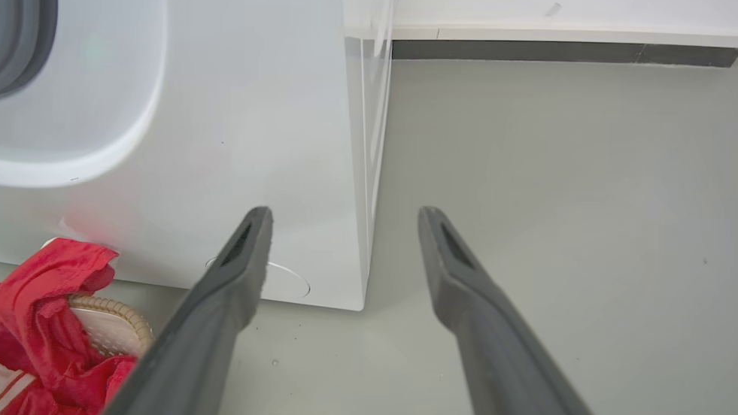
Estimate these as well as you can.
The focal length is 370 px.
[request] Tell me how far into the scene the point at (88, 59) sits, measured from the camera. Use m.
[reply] Roughly 0.213 m.
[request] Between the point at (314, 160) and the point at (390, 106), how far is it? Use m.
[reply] About 0.519 m apart.
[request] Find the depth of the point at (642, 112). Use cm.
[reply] It's 68.3 cm away.
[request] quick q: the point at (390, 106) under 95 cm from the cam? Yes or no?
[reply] Yes
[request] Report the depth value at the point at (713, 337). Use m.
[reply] Estimated at 0.447 m.
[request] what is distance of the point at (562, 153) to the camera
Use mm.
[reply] Somewhere near 629 mm.
